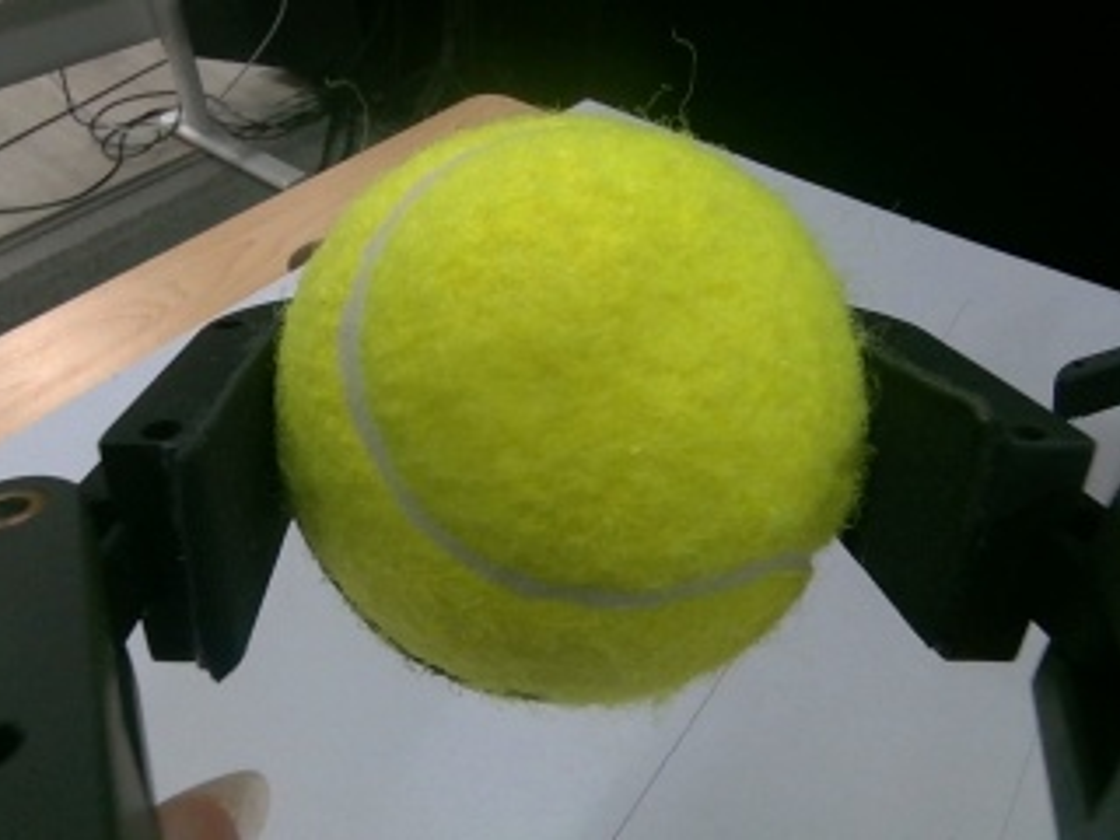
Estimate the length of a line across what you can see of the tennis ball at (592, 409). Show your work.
Physical span ≈ 6.9 cm
Endpoints: (278, 409), (862, 409)
Apparent span = 862 − 278 = 584 px
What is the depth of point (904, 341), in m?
0.095
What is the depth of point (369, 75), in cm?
176.0
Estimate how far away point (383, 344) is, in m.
0.080
